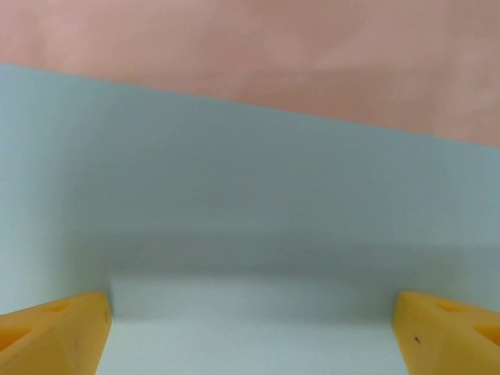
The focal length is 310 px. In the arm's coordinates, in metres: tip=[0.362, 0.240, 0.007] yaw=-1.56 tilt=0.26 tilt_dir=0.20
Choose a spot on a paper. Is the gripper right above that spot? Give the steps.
Paper: at (234, 195)
Where the gripper would land: (252, 305)
Gap right in the picture ≈ -0.005 m
Gap up in the picture ≈ 0.035 m
Picture right, in the arm's axes = (cos(yaw), sin(yaw)) = (cos(-1.56), sin(-1.56)) = (0.011, -1.000)
Picture up, in the arm's axes = (-sin(yaw), cos(yaw)) = (1.000, 0.011)
Move = gap right · picture right + gap up · picture up = -0.005 · (0.011, -1.000) + 0.035 · (1.000, 0.011) = (0.035, 0.005) m
Goal = tip + move = (0.362, 0.240) + (0.035, 0.005) = (0.397, 0.245) m
Length of the move = √(0.035² + 0.005²) = 0.035 m
Lined up (within 0.02 m)? 0.035 ≥ 0.02, so no
